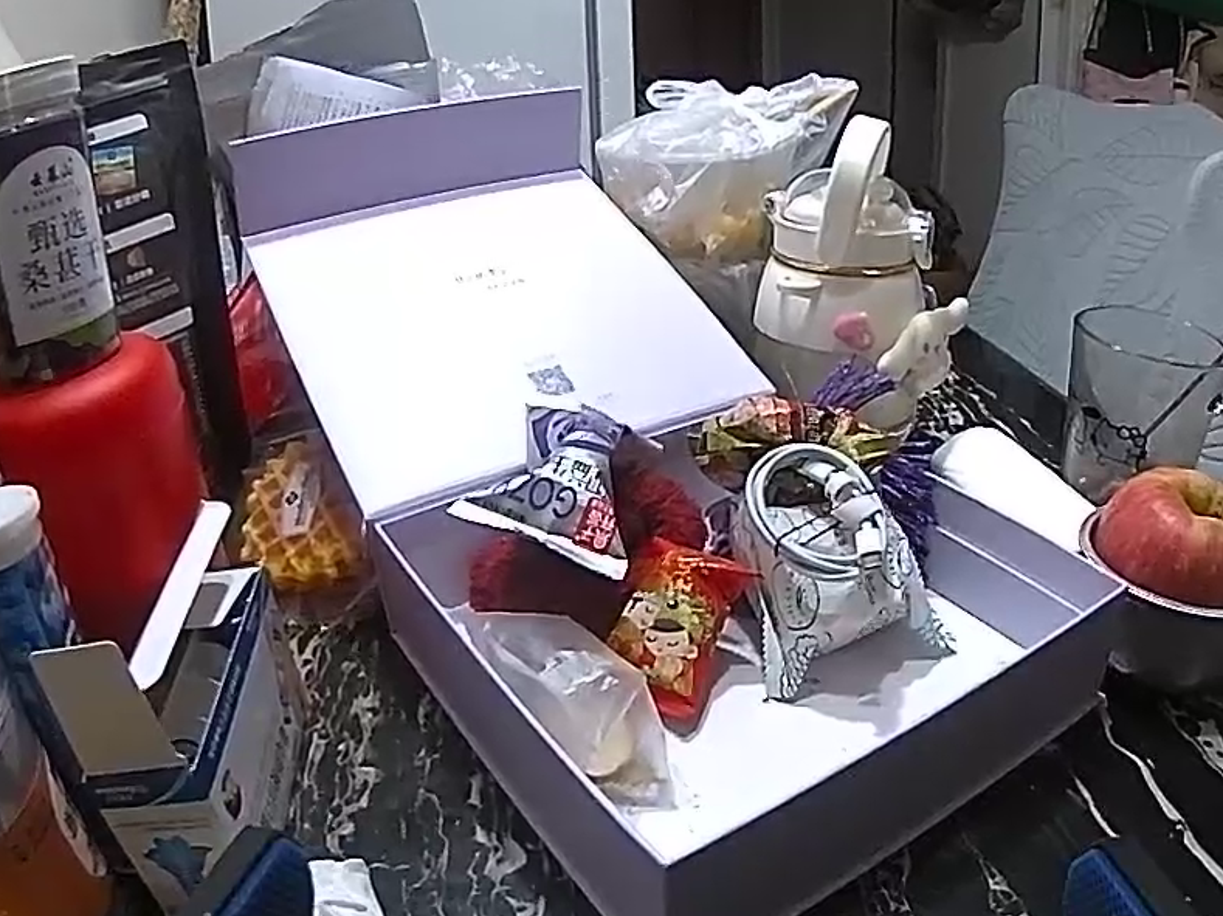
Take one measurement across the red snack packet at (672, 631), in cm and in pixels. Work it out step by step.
Physical size ≈ 4.0 cm
Edge pixels: (622, 611), (717, 649)
Size in pixels = √((717 - 622)² + (649 - 611)²) = 102 px
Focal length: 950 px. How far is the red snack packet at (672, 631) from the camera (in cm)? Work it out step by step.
Distance = focal length × physical size / size in pixels = 950 × 4.0 / 102 = 37.3 cm
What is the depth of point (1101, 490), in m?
0.46
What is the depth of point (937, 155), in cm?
251.2
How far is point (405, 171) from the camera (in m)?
0.51
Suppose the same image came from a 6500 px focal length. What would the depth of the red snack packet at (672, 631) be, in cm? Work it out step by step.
Distance = focal length × physical size / size in pixels = 6500 × 4.0 / 102 = 254.9 cm
